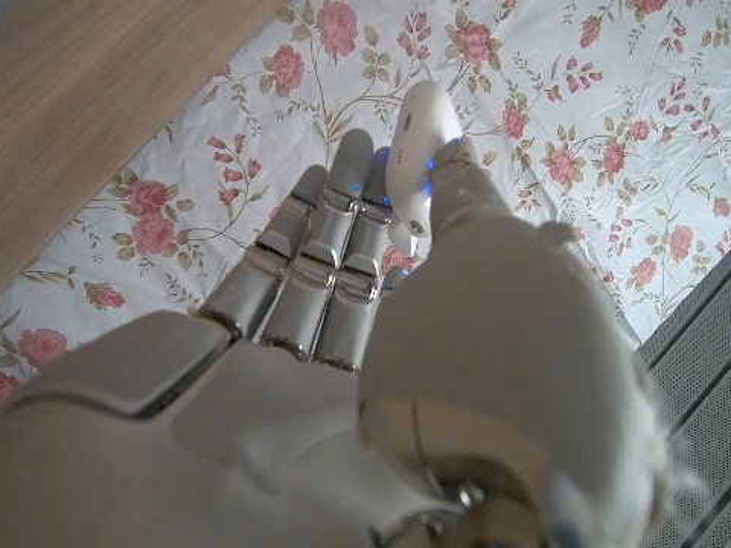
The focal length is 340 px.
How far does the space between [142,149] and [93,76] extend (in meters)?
0.192

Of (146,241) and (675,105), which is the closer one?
(146,241)

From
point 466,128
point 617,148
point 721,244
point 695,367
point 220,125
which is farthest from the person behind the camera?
point 695,367

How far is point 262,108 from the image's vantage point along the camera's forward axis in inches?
19.74

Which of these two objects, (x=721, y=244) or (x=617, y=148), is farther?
(x=721, y=244)

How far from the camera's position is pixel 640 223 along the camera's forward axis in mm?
647

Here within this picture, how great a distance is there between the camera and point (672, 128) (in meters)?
0.625

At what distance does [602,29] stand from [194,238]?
726mm

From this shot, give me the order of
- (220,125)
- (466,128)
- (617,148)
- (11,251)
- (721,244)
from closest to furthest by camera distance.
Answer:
(11,251)
(220,125)
(466,128)
(617,148)
(721,244)

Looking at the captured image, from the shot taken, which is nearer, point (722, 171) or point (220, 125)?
point (220, 125)

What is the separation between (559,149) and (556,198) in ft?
0.249

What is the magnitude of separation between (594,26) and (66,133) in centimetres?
74.6

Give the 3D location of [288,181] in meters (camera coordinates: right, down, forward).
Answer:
(-0.118, -0.130, 0.526)

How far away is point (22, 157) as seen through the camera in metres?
0.304

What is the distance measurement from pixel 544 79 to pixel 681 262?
0.451 meters

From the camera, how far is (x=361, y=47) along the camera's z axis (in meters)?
0.508

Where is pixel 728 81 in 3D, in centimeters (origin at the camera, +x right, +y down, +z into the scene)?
(66.4, -32.5, 62.8)

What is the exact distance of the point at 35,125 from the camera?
0.953ft

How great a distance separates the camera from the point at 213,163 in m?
0.500

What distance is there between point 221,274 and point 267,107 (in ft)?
0.788

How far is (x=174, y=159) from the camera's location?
488 mm

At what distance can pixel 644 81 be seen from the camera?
600 millimetres

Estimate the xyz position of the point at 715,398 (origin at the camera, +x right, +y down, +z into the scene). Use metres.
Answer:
(1.181, 0.389, 1.128)
